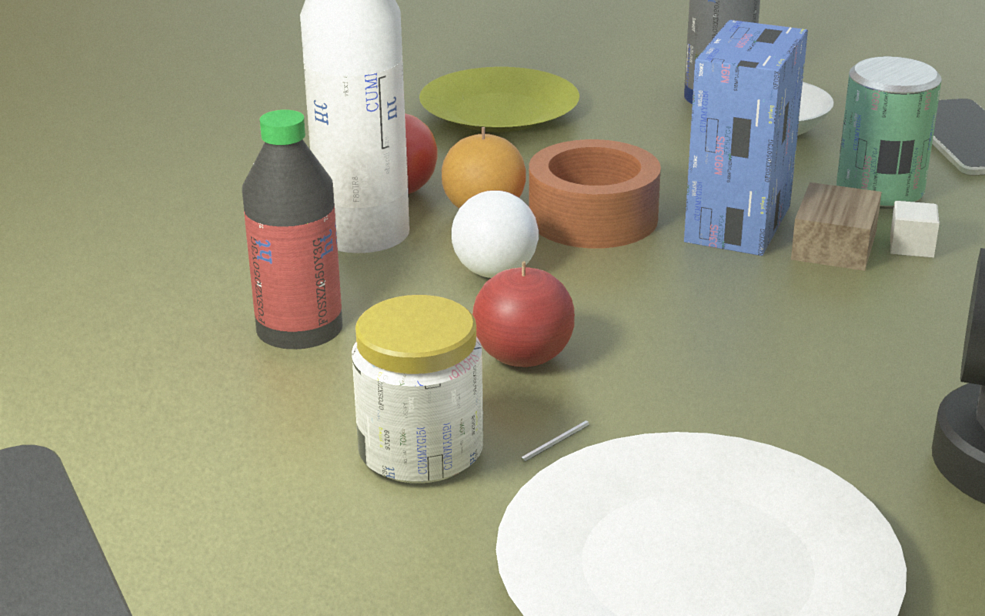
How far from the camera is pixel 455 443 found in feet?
3.013

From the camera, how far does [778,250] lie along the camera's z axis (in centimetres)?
119.5

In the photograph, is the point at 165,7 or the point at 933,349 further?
the point at 165,7

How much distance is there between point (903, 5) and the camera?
1.711m

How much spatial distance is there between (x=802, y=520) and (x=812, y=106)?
0.628m

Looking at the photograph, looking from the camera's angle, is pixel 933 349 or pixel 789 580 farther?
pixel 933 349

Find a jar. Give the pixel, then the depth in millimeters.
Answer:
[418,388], 889 millimeters

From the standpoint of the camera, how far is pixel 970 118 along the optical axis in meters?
1.405

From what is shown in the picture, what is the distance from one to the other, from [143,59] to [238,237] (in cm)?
44.3

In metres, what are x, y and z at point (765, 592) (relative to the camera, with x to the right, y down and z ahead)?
(0.152, 0.158, 0.834)

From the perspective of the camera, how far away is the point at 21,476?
3.033ft

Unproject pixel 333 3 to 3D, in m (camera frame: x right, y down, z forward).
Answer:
(-0.117, -0.224, 1.104)

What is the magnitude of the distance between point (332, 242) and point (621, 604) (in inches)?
14.11

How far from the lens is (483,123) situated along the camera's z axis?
4.640 feet

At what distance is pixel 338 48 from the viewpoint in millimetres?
1113

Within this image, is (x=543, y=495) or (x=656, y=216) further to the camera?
(x=656, y=216)

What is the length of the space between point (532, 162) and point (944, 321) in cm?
35.2

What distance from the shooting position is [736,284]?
1148mm

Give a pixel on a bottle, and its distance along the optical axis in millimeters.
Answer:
(292, 239), 1027 millimeters
